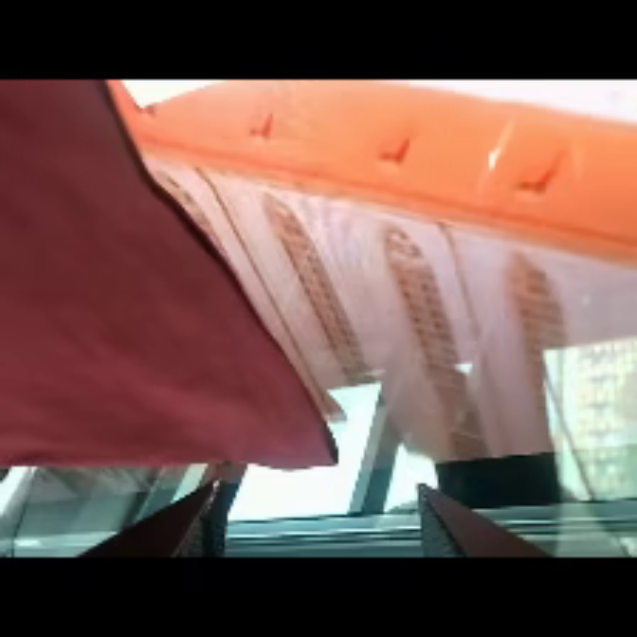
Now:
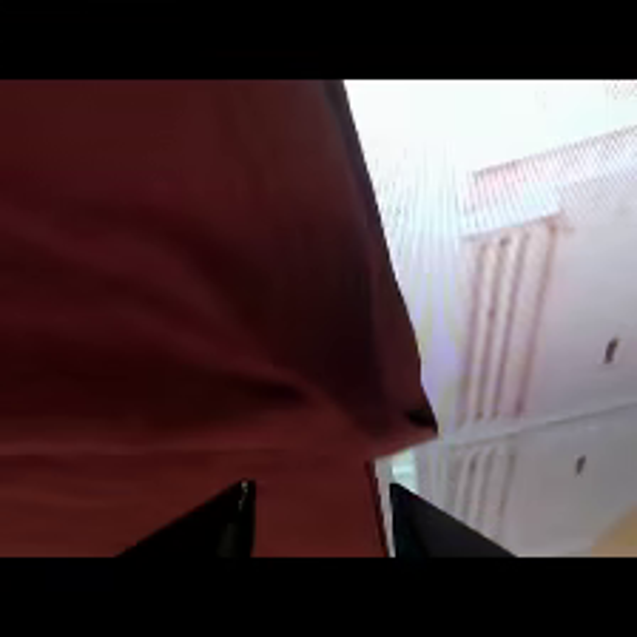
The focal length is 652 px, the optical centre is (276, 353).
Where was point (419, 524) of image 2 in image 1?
on the gripper
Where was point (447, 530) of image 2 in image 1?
on the gripper
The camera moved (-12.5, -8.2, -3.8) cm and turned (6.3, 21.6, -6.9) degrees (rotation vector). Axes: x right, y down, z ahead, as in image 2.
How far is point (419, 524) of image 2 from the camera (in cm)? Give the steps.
In image 1: it moves with the camera, so can't triangulate
Estimated depth ~ 16.0 cm
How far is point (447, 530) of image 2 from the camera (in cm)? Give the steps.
In image 1: it moves with the camera, so can't triangulate
Estimated depth ~ 15.3 cm
